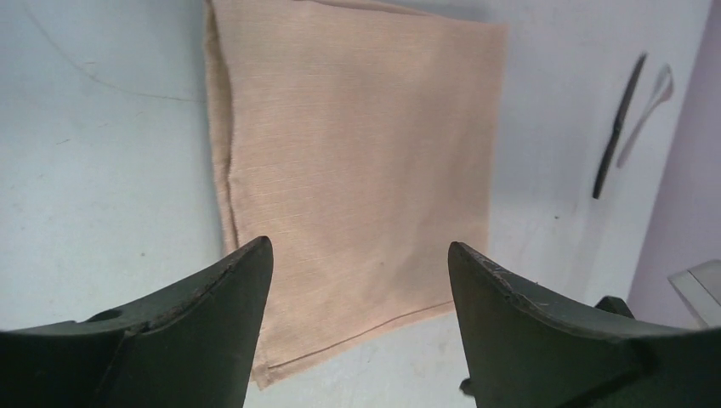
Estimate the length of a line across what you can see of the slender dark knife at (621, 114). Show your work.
Actual size ≈ 21.5 cm
Endpoints: (594, 197), (642, 53)
Apparent size = √((642 - 594)² + (197 - 53)²) = 152 px
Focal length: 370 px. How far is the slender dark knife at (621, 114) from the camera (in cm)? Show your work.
Depth = focal length × actual size / apparent size = 370 × 21.5 / 152 = 52.3 cm
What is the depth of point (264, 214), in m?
0.235
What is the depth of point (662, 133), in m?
0.630
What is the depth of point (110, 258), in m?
0.192
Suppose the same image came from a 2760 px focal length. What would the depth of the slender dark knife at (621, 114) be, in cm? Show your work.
Depth = focal length × actual size / apparent size = 2760 × 21.5 / 152 = 390.4 cm
